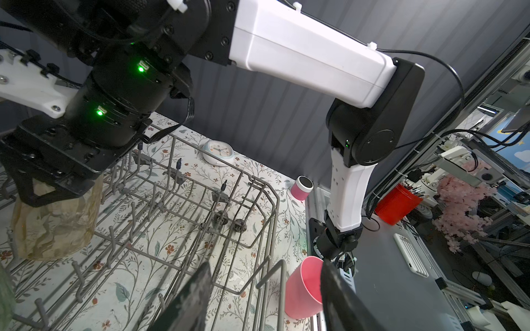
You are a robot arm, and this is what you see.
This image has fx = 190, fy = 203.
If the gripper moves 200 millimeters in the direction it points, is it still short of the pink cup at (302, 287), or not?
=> no
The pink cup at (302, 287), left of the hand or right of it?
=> right
